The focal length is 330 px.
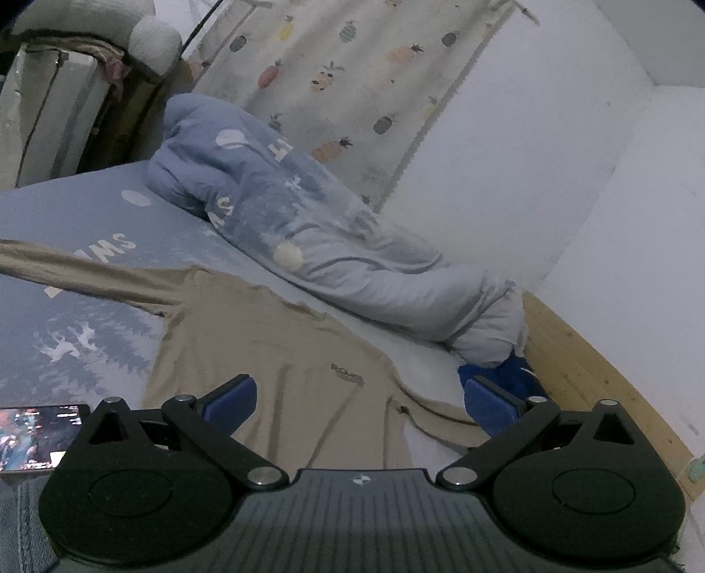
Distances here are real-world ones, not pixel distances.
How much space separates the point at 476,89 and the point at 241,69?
1057mm

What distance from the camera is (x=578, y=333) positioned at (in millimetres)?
1261

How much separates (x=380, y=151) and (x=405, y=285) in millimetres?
708

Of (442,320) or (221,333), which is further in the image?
(442,320)

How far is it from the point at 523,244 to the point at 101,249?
1691mm

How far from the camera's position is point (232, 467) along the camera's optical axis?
6.2cm

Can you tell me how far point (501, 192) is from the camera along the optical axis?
141.9 cm

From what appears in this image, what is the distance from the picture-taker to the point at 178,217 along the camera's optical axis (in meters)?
0.760

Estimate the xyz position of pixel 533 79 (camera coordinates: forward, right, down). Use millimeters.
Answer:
(1192, 841, -1092)

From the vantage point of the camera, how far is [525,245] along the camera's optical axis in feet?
5.013

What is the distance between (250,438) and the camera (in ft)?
1.256

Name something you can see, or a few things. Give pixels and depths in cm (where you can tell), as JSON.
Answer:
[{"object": "blue bed sheet", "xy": [66, 212]}, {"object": "beige long-sleeved shirt", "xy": [273, 353], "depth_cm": 57.4}, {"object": "pineapple curtain", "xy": [353, 79], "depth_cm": 118.5}, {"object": "crumpled blue duvet", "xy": [309, 229], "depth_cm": 87.7}, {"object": "lit phone", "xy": [35, 437]}]

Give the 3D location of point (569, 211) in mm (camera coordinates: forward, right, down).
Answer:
(1465, 1106, -477)

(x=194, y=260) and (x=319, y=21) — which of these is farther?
(x=319, y=21)

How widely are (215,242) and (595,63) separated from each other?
2.079 meters

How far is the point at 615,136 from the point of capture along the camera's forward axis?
127.9cm

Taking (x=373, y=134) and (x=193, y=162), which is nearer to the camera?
(x=193, y=162)

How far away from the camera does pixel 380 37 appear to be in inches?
43.44
